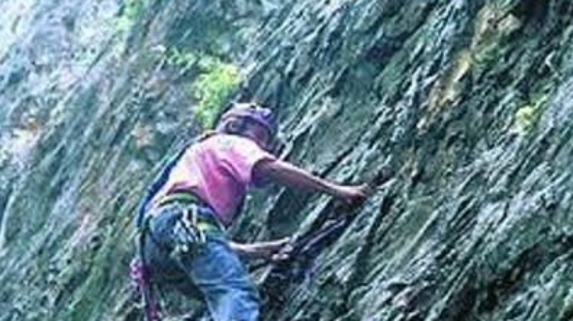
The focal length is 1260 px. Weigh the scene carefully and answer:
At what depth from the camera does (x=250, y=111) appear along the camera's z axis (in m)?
8.61

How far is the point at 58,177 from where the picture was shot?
13.0 meters

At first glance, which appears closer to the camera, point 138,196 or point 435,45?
point 435,45

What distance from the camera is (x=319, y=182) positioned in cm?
760

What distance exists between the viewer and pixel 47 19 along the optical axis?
16203 mm

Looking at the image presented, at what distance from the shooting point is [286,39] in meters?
10.4

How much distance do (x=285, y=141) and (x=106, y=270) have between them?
230cm

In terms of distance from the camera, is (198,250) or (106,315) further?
(106,315)

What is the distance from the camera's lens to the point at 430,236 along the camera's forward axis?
660 centimetres

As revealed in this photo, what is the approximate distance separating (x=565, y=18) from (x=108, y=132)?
254 inches

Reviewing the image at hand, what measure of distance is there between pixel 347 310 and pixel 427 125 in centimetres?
118

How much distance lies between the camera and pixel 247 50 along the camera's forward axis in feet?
37.5

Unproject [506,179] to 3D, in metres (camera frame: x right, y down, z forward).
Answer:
(1.08, 0.09, 6.21)

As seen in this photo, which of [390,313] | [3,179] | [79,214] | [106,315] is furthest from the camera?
[3,179]

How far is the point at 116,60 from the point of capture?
1337cm

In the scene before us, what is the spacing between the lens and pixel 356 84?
344 inches

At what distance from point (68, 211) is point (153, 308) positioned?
4.32 m

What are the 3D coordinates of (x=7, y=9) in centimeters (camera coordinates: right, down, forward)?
(-405, -219, 1820)

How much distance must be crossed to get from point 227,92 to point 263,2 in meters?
1.54

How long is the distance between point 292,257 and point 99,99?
573 cm

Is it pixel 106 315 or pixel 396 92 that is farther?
pixel 106 315

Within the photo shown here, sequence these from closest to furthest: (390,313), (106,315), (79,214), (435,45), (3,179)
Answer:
(390,313), (435,45), (106,315), (79,214), (3,179)

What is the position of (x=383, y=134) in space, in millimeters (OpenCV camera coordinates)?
(607, -164, 7908)
